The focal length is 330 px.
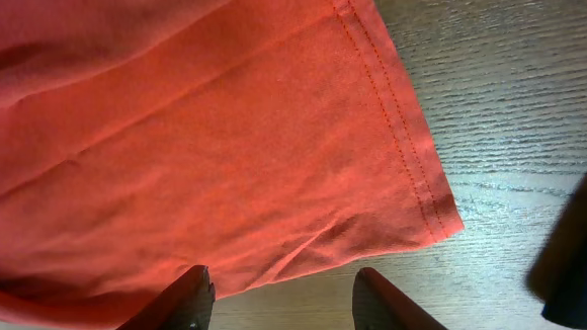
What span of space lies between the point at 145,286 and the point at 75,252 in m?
0.051

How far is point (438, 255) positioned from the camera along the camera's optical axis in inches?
7.40

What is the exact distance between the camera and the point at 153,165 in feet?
0.567

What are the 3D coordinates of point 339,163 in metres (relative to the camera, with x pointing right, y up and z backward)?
(0.022, 0.001, -0.162)

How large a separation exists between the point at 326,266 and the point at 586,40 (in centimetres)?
15.8

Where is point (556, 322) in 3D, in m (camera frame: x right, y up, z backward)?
(0.141, -0.085, -0.181)

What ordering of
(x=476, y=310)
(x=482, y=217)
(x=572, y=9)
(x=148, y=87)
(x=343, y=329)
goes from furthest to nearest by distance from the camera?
(x=343, y=329) → (x=476, y=310) → (x=482, y=217) → (x=148, y=87) → (x=572, y=9)

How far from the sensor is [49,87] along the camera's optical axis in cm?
15.6

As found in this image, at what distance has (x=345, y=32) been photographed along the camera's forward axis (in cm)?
13.3

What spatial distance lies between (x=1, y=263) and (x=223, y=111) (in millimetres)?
212

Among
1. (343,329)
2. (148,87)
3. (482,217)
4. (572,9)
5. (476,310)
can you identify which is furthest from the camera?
(343,329)

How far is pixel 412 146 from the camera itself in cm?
15.4

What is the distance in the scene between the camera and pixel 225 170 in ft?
0.558

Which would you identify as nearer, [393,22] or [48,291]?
[393,22]

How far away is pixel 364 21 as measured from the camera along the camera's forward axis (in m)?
0.130

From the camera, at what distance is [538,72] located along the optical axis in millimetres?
135

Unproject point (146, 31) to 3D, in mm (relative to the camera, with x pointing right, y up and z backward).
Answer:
(-64, 58, -139)

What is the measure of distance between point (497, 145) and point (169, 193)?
16.7cm

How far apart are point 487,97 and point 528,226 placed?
0.078 m

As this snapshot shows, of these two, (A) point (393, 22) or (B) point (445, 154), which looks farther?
(B) point (445, 154)

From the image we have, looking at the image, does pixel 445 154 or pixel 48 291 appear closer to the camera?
pixel 445 154

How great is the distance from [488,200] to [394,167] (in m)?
0.052

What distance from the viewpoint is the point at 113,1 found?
0.134 meters
